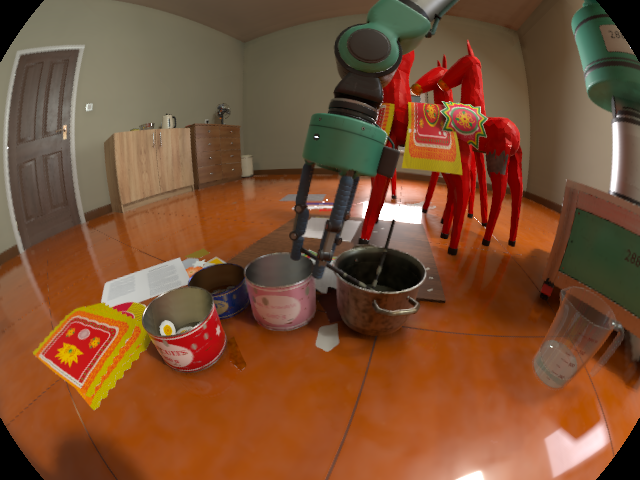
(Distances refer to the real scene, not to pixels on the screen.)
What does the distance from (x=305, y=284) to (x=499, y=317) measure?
43.1cm

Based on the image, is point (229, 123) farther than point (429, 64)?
Yes

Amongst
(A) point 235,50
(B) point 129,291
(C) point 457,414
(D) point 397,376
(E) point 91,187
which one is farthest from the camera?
(A) point 235,50

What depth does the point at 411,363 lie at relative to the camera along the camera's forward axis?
0.965 feet

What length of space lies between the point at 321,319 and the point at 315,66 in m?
3.722

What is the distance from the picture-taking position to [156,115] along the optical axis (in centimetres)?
195.7

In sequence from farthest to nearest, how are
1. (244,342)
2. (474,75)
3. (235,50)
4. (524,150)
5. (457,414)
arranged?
(235,50)
(524,150)
(474,75)
(244,342)
(457,414)

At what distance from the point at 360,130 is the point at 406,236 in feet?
2.142

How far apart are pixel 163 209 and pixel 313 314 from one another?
1702 millimetres

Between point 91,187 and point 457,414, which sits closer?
point 457,414

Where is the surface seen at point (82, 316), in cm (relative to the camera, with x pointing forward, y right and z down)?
(31.2, -63.2, 20.4)

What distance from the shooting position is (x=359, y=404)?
0.778ft

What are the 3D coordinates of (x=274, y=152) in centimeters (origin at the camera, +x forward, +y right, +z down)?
(354.3, -78.4, -150.8)

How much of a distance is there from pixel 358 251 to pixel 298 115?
11.203 feet

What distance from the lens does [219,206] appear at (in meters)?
1.408

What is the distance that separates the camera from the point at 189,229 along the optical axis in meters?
0.954

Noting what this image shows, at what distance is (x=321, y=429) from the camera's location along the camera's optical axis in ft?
0.669

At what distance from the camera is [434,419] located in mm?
195

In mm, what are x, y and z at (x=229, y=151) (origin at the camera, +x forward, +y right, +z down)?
(2849, -1317, -1288)

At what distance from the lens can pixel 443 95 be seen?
804mm

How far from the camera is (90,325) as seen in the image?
296 millimetres

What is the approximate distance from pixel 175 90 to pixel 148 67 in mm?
569
